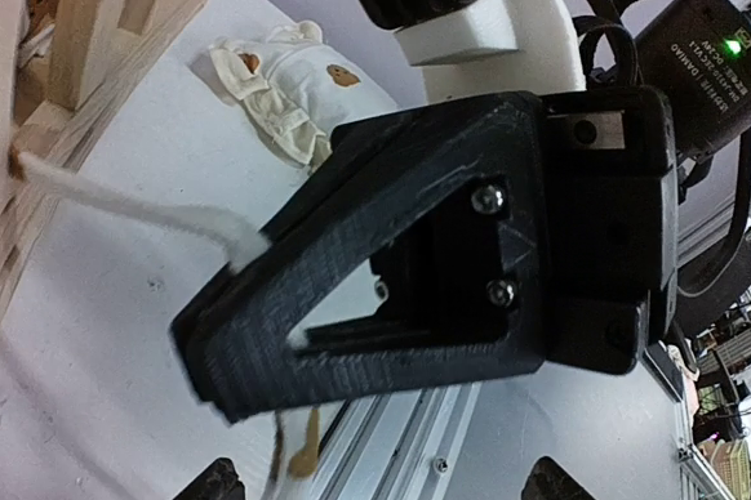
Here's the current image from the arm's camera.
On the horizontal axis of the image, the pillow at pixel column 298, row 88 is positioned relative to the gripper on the left.
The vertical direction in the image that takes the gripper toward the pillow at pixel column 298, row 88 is up.
